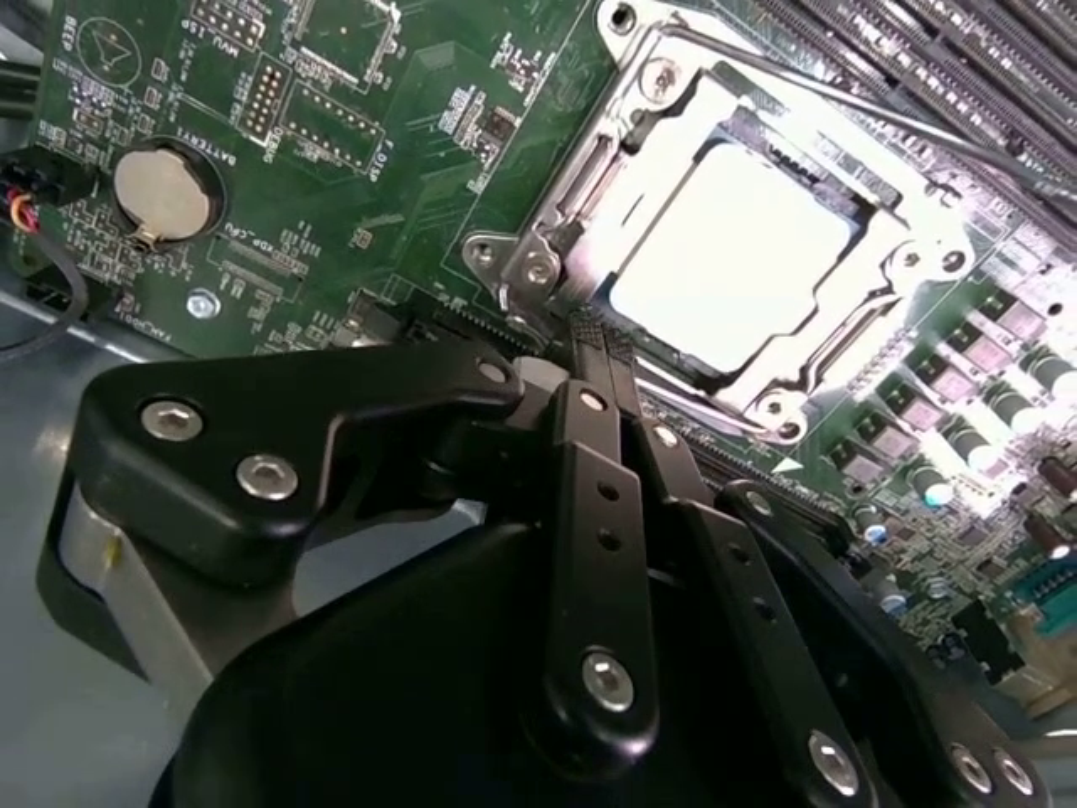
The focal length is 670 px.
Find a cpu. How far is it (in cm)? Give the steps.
Pixel: (741, 253)
Opposite edges: (677, 347), (794, 180)
Size in the image = √((794 - 677)² + (347 - 180)²) = 204 px
Actual size ≈ 4.3 cm
Depth = focal length · actual size / size in the image = 670 · 4.3 / 204 = 14.1 cm
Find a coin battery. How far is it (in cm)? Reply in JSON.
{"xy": [162, 189], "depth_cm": 14.1}
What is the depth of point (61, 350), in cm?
15.2
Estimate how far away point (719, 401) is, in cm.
16.8
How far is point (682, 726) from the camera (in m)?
0.07
